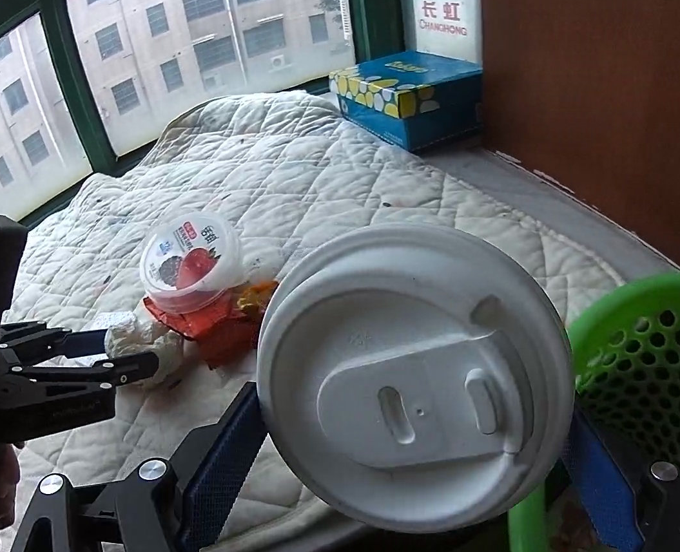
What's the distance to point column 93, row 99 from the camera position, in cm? 61.5 cm from the camera.
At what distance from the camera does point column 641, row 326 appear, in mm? Around 197 mm.
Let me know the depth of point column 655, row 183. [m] Around 0.245 m.
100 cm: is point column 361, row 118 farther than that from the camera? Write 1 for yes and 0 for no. 0
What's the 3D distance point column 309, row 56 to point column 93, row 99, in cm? Estimated: 46.7 cm.
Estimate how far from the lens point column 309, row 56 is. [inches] Close to 30.3 in.
